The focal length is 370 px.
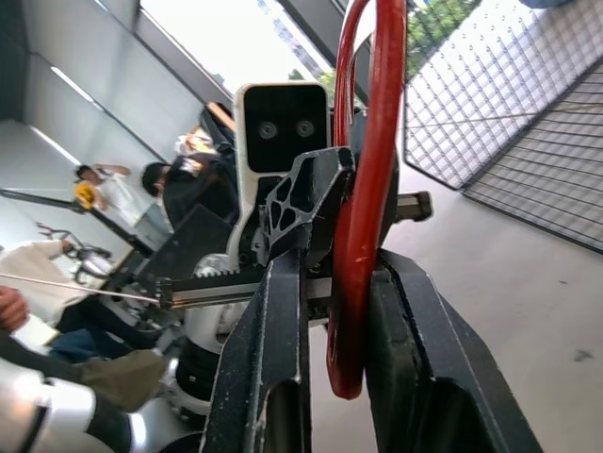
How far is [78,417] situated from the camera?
0.25 meters

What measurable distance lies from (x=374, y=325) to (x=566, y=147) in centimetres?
32.5

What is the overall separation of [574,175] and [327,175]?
28.2cm

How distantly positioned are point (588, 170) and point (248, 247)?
0.861 feet

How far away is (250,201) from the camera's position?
184mm

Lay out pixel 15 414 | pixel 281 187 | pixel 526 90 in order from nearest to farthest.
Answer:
pixel 281 187
pixel 15 414
pixel 526 90

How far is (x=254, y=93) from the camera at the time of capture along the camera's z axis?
0.577 ft

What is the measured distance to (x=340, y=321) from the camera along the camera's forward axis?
76 millimetres

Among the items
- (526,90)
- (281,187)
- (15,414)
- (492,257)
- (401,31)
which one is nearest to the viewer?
(401,31)

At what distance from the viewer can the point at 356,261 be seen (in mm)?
76

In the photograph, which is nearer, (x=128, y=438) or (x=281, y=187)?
(x=281, y=187)

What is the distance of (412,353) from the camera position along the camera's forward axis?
2.39 inches

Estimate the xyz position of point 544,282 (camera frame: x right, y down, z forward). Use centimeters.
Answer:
(16.0, 3.8, 24.0)

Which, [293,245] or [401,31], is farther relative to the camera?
[293,245]

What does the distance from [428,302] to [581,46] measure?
449 millimetres

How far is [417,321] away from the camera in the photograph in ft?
0.21

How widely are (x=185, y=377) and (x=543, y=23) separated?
56.3 cm

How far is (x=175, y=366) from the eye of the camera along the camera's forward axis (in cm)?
29.2

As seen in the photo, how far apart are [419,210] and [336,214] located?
3.05 inches

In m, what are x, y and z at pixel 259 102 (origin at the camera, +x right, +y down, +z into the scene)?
(-0.017, -0.058, 0.177)

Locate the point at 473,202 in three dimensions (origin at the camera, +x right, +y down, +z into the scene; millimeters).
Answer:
(163, -20, 343)

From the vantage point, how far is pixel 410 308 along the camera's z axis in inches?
2.59

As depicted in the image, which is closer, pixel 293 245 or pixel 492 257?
pixel 293 245
